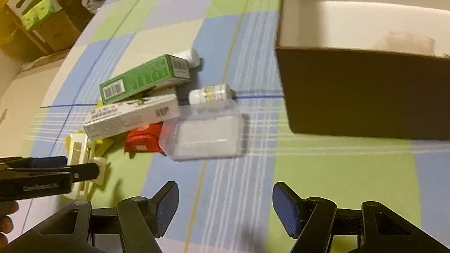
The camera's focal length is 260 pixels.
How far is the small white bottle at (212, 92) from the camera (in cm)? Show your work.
Physical span ≈ 5.3 cm
Edge pixels: (188, 97), (231, 90)
Apparent span = √((231 - 188)² + (97 - 90)²) = 44 px
Distance = focal length × physical span / apparent span = 260 × 5.3 / 44 = 31.3 cm
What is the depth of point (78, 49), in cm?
53.5
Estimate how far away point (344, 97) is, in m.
0.200
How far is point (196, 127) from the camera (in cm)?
31.5
